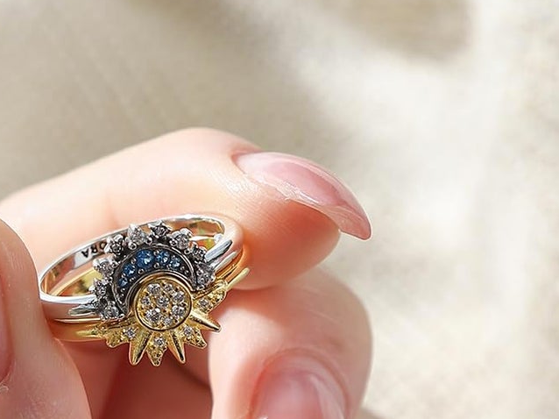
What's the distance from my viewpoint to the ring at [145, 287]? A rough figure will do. 194 millimeters
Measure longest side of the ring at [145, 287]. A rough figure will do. 21 millimeters
